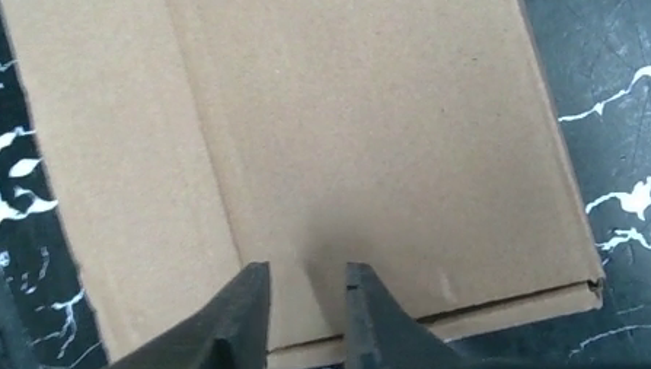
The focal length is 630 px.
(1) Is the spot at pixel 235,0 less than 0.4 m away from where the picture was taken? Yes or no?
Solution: yes
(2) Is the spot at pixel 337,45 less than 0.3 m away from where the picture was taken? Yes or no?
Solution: yes
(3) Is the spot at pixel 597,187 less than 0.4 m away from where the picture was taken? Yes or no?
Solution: yes
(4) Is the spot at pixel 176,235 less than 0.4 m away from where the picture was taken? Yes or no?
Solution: yes
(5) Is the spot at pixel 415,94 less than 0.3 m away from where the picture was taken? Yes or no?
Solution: yes
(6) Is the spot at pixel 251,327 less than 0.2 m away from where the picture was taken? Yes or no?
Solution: yes
